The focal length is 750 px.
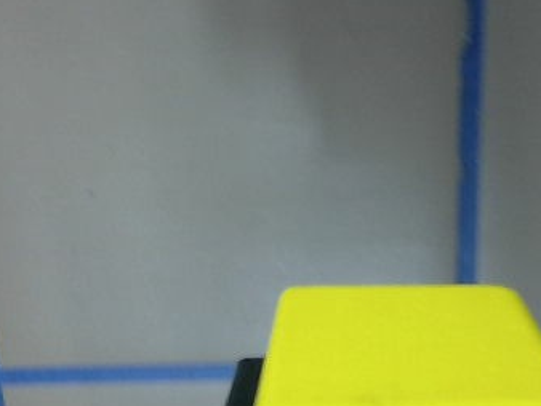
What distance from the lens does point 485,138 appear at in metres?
0.326

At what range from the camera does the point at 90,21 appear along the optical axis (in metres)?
0.324

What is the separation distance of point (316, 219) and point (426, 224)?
0.051m

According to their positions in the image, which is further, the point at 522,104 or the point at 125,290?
the point at 125,290

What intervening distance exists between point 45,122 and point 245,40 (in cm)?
9.7

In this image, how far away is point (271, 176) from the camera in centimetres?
34.2

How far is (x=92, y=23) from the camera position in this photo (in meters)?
0.324

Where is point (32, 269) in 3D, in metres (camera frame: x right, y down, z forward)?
(-0.112, 0.031, 0.369)

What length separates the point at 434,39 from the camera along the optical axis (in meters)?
0.312

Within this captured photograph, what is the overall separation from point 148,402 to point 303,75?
0.185m

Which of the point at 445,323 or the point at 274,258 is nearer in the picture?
the point at 445,323

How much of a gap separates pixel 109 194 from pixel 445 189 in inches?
6.06

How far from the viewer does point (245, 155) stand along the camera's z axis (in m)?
0.340

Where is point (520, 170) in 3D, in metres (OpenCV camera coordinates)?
(0.112, -0.015, 0.328)

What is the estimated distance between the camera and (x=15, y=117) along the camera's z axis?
342mm

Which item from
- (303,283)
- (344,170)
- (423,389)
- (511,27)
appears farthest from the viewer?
(303,283)

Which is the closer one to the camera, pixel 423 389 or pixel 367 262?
pixel 423 389

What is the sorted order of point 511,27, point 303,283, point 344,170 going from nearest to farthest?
1. point 511,27
2. point 344,170
3. point 303,283

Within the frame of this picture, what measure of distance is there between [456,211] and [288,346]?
8.92 inches

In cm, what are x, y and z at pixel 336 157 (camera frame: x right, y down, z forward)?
(3.0, -2.1, 33.6)

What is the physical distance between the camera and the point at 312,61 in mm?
322

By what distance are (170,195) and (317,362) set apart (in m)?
0.234

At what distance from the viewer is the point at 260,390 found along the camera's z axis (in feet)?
0.394
